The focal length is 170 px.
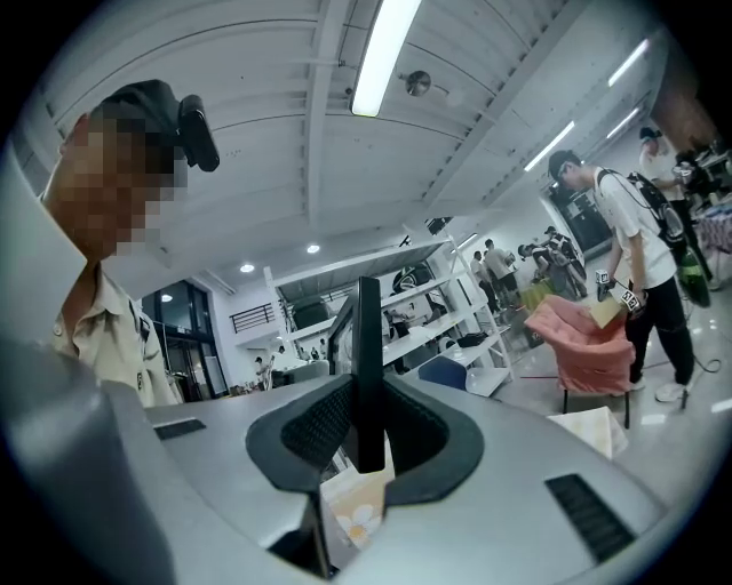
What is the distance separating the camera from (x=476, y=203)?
3.417 m

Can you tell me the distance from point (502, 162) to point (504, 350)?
3267mm

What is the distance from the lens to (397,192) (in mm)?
2409

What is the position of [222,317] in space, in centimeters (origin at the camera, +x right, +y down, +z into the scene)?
(-590.3, 104.7, 576.4)

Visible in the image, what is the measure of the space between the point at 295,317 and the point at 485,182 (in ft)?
13.590

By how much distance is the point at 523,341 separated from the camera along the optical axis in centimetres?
227.3

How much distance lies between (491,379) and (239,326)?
8565mm

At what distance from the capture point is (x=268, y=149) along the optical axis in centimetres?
111.0

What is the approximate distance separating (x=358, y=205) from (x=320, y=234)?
0.706 meters

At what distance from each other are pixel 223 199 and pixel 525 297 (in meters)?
4.534

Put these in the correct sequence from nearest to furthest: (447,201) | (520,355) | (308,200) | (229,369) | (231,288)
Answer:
(308,200)
(520,355)
(447,201)
(229,369)
(231,288)

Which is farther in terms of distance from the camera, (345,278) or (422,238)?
(422,238)

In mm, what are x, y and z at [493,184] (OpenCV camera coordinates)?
(2775, -2362, 2940)

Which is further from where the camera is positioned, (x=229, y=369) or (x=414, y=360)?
(x=229, y=369)

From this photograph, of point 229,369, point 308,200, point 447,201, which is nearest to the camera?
point 308,200

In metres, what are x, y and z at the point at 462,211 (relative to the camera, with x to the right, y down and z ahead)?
(2.007, -1.683, 3.190)

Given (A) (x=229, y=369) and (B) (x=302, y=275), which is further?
(A) (x=229, y=369)

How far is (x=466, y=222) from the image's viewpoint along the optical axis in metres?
4.740

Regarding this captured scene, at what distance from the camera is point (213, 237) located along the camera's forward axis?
5.453ft

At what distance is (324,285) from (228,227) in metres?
1.425

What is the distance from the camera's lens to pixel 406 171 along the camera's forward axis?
203.2 centimetres

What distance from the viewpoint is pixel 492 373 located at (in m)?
1.727

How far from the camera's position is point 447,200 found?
3053mm
